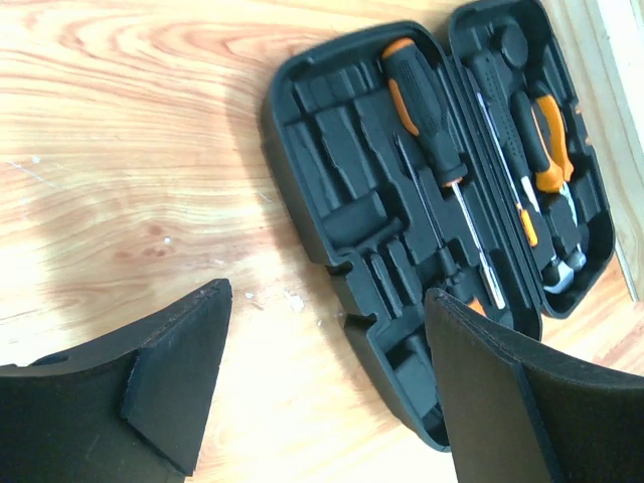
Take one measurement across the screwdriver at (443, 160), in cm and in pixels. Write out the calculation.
Physical size ~ 19.9 cm
Opposite edges: (395, 42), (503, 307)
Size in the image = sqrt((503 - 395)**2 + (307 - 42)**2) = 286 px
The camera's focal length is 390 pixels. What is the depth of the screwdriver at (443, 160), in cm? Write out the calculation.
Distance = focal length * physical size / size in the image = 390 * 19.9 / 286 = 27.1 cm
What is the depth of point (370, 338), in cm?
21.3
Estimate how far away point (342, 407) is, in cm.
24.0
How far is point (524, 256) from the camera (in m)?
0.300
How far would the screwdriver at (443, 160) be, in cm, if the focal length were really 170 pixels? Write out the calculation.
Distance = focal length * physical size / size in the image = 170 * 19.9 / 286 = 11.8 cm
